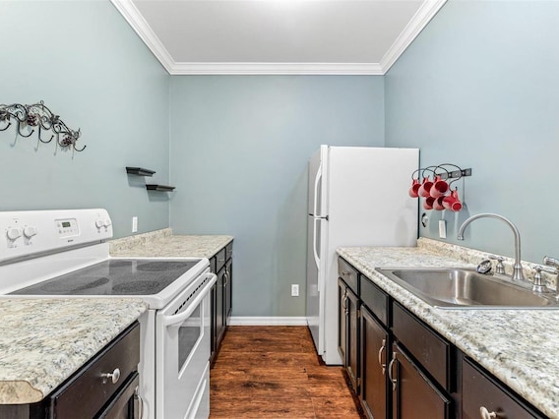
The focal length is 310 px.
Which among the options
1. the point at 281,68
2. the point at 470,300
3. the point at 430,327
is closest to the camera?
the point at 430,327

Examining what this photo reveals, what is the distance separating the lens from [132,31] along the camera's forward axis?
220cm

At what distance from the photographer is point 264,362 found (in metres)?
2.31

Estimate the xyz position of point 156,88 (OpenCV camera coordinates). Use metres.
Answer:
(-1.08, -1.07, 2.68)

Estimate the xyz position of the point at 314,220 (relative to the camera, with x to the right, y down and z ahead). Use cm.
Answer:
(28, 9, 249)

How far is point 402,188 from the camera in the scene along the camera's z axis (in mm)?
2287

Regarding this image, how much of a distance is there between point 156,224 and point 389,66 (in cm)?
256

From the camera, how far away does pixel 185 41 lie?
102 inches

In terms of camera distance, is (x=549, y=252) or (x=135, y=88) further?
(x=135, y=88)

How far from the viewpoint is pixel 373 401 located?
1491 millimetres

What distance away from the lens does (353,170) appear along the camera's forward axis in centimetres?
223

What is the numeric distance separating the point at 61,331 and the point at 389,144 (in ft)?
9.48

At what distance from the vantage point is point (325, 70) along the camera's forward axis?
300cm

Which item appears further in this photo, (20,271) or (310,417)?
(310,417)

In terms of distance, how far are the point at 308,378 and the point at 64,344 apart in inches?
73.7

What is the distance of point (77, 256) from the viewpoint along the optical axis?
54.9 inches

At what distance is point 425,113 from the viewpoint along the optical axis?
2.26 metres

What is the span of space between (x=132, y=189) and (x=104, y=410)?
69.1 inches

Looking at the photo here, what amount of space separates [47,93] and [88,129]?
313mm

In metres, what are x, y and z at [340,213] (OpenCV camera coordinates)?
(0.44, 0.03, 2.23)

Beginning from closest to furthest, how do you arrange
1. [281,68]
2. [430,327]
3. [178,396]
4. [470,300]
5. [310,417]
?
[430,327] → [178,396] → [470,300] → [310,417] → [281,68]

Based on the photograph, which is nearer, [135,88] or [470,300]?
[470,300]

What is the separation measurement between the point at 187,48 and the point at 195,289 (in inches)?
89.9
